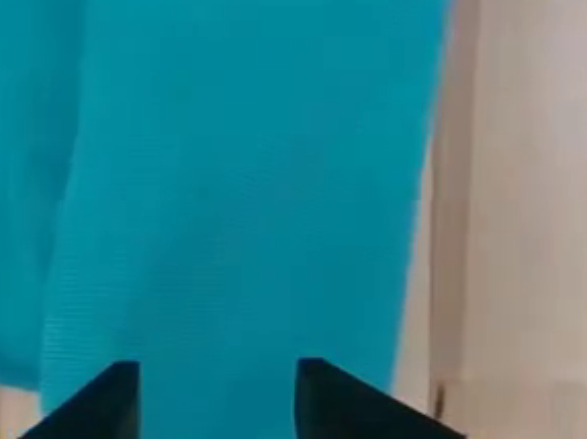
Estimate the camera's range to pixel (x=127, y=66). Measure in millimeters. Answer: About 174 mm
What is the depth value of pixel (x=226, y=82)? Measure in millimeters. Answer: About 178 mm
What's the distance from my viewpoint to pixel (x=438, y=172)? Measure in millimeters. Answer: About 190 mm
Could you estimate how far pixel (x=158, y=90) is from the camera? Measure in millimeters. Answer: About 175 mm
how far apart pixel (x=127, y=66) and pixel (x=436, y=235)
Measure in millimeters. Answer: About 95 mm
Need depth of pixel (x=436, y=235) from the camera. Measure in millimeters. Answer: About 190 mm
